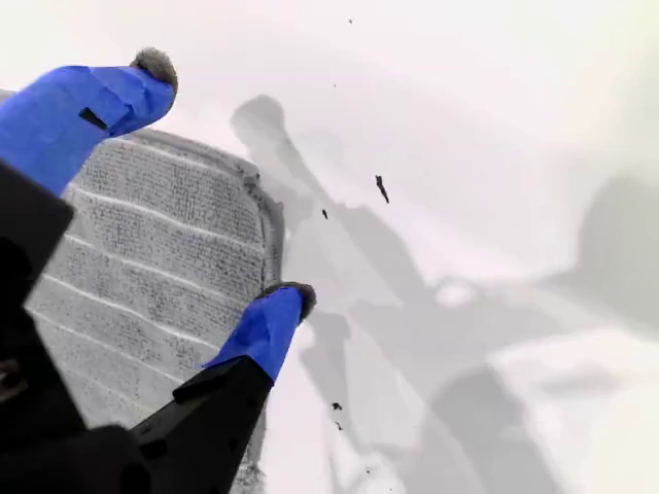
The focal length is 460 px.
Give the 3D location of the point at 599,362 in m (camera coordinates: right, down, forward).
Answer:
(0.071, 0.031, 0.125)

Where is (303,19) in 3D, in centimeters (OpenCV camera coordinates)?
(-0.9, -6.8, 14.0)

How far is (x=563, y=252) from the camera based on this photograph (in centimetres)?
12.3

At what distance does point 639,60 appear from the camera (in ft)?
0.351

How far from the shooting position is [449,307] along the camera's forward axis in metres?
0.139

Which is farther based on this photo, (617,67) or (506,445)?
(506,445)

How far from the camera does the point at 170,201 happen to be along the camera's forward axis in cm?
17.9

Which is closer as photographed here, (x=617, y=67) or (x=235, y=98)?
(x=617, y=67)

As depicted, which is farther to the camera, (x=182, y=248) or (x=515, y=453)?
(x=182, y=248)

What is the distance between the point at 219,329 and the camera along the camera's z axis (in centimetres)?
18.1

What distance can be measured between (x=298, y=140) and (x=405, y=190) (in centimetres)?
3.9

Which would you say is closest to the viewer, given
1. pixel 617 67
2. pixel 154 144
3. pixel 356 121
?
pixel 617 67

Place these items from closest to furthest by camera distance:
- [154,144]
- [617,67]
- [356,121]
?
[617,67] < [356,121] < [154,144]

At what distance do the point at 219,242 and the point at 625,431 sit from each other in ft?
0.458

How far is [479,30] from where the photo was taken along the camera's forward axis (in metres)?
0.120

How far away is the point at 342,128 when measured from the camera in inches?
5.61

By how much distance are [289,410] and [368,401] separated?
0.033 metres

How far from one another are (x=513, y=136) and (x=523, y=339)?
0.056 m

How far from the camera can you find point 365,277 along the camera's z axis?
150 millimetres

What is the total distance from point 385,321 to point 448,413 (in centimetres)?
3.4

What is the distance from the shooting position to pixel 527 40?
0.381 ft

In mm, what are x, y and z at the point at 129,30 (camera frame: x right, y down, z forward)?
(-75, -80, 172)

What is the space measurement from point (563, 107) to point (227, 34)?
10.6 cm
